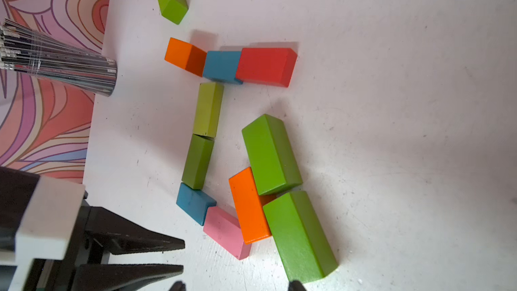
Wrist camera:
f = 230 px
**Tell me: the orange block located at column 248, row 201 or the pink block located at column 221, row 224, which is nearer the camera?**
the orange block

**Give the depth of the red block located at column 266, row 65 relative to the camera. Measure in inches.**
8.5 in

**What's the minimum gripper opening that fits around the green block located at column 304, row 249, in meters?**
0.038 m

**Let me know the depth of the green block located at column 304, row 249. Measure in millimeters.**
166 mm

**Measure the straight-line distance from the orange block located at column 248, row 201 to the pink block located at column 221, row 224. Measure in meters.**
0.056 m

